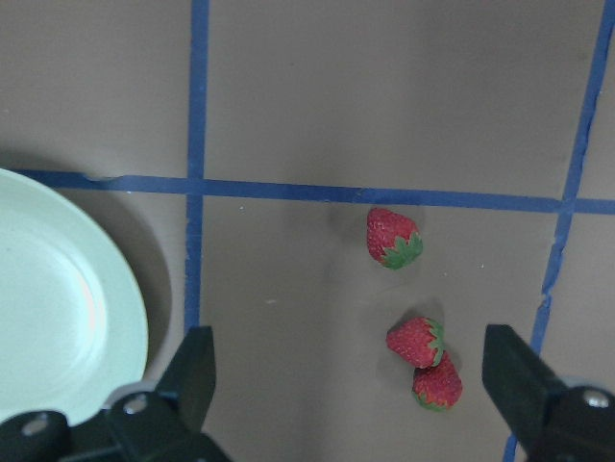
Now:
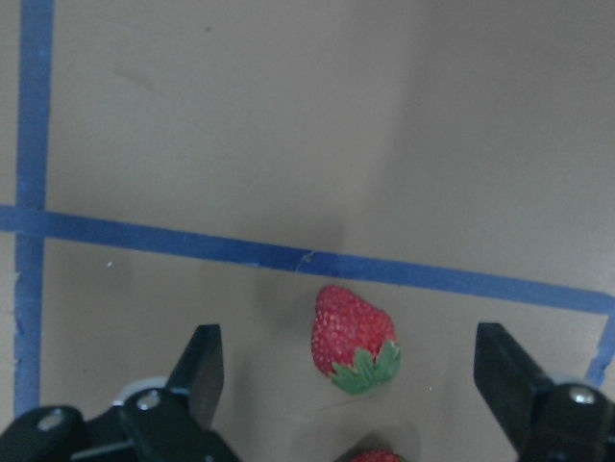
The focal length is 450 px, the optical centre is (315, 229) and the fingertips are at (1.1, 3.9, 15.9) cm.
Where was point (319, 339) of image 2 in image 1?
[372, 237]
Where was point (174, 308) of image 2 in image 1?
[281, 233]
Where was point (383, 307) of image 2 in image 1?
[409, 219]
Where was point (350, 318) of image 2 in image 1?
[389, 222]
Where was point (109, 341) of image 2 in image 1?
[241, 258]
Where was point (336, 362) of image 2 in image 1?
[384, 247]
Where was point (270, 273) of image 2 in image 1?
[337, 205]
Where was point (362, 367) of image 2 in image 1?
[400, 248]
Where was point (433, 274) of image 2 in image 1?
[438, 196]
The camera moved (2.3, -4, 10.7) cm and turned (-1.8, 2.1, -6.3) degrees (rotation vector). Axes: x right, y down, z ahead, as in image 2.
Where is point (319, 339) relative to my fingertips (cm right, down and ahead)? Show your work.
Same point in image 1: (372, 237)
Lens distortion: small
Corrected for the turn = (372, 237) rotated by (1.8, -2.1, 6.3) degrees = (355, 228)
Shift in y = 228 - 339 = -111 px
Pixels from centre = 228 - 229 = -1 px
Depth = (focal length × move down - pixels from centre × move ahead) / shift = (450 × (-4) - (-1) × 10.7) / (-111) = (-1800 - (-10.7)) / (-111) = -1789.3 / (-111) = 16.1 cm
Right of the camera = (x - centre x) × depth / focal length = (319 - 315) × 16.1 / 450 = 0.1 cm
Down from the camera = (y - centre y) × depth / focal length = (339 - 229) × 16.1 / 450 = 3.9 cm
Offset = (right, down, depth) - fingertips = (0.1, 3.9, 16.1) - (1.1, 3.9, 15.9) = (-1.0, 0.0, 0.2) cm
Would the fingertips close on that exact spot? yes
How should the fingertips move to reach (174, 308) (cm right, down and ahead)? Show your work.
Same point in image 1: (281, 233)
Lens distortion: small
Corrected for the turn = (281, 233) rotated by (1.8, -2.1, 6.3) degrees = (265, 214)
Shift in y = 214 - 308 = -94 px
Pixels from centre = 214 - 229 = -15 px
Depth = (focal length × move down - pixels from centre × move ahead) / shift = (450 × (-4) - (-15) × 10.7) / (-94) = (-1800 - (-160.5)) / (-94) = -1639.5 / (-94) = 17.4 cm
Right of the camera = (x - centre x) × depth / focal length = (174 - 315) × 17.4 / 450 = -5.5 cm
Down from the camera = (y - centre y) × depth / focal length = (308 - 229) × 17.4 / 450 = 3.1 cm
Offset = (right, down, depth) - fingertips = (-5.5, 3.1, 17.4) - (1.1, 3.9, 15.9) = (-6.6, -0.8, 1.5) cm
Would the fingertips close on that exact spot? no
